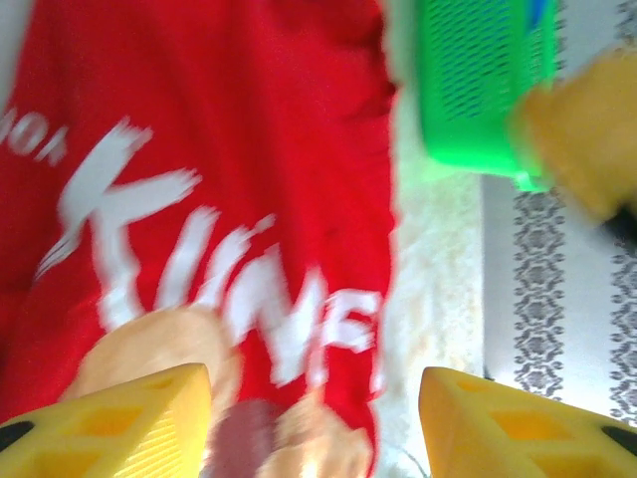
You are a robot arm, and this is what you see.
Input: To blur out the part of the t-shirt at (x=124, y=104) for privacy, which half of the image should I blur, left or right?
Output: left
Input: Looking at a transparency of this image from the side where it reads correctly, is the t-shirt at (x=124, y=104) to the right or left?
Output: left
